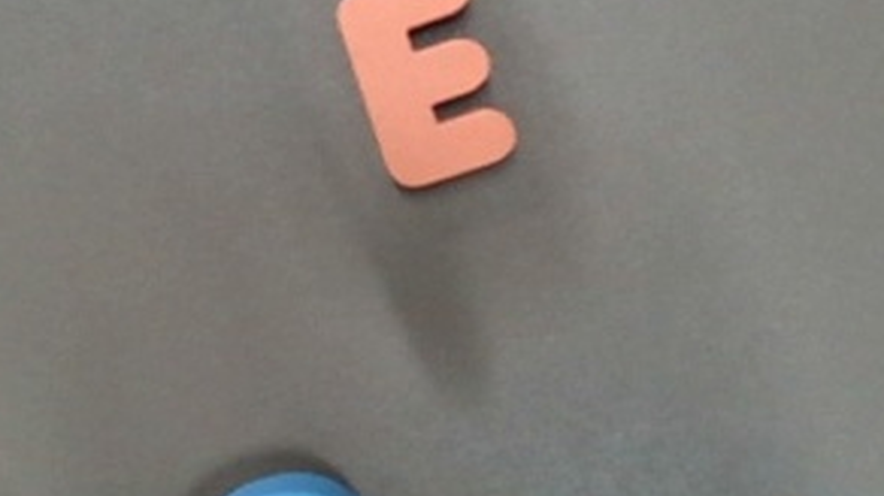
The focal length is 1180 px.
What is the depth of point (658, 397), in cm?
19.2
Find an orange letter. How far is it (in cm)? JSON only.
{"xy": [428, 149], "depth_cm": 18.0}
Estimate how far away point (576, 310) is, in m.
0.190
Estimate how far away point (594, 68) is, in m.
0.184
